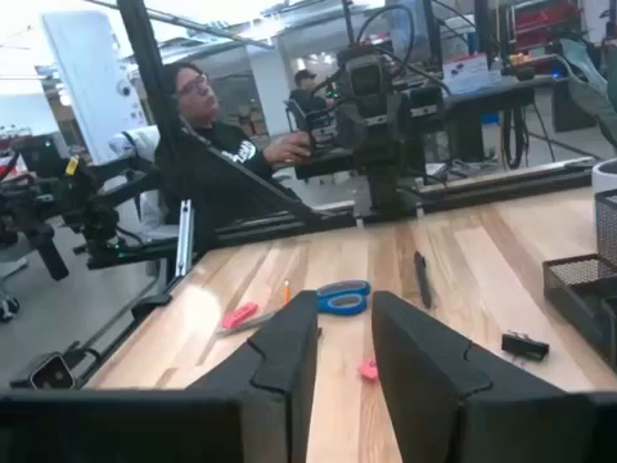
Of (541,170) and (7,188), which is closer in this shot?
(7,188)

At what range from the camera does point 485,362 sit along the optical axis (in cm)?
6.8

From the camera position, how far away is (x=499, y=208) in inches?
26.82

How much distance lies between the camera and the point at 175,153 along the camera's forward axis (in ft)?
2.551

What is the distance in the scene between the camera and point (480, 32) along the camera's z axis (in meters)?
1.268

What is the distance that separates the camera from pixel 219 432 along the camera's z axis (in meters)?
0.036

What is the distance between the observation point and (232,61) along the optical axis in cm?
431.2

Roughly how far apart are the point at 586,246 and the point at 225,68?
14.283ft

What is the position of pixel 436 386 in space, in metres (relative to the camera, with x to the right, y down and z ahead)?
(0.020, 0.025, 0.067)

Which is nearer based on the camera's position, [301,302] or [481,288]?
[301,302]

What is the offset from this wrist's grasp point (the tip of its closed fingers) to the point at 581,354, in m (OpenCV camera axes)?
(0.215, 0.082, 0.233)

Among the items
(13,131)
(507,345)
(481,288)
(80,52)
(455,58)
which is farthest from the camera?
(13,131)

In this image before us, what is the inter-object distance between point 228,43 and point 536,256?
4.378 m

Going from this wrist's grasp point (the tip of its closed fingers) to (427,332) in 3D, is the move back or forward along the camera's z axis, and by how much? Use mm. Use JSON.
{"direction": "back", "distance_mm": 29}

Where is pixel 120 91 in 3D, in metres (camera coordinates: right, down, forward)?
(-1.554, -1.150, 3.423)

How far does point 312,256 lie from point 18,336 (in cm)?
250.7

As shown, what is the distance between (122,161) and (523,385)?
0.959 m

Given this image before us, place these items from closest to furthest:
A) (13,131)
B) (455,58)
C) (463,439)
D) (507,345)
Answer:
(463,439) < (507,345) < (455,58) < (13,131)

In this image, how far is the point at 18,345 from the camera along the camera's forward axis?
230.3cm

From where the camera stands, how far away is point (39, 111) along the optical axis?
3973 millimetres

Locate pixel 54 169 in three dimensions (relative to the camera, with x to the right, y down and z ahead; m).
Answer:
(-0.462, -0.113, 0.752)

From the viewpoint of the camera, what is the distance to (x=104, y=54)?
332.4cm

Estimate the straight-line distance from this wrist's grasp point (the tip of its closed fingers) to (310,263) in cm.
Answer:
54.6

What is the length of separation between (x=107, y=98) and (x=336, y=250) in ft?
10.983

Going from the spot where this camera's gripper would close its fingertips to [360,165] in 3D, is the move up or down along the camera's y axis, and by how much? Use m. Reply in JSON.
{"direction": "up", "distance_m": 0.133}

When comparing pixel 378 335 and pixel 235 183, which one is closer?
pixel 378 335

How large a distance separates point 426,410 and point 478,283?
44.9 cm
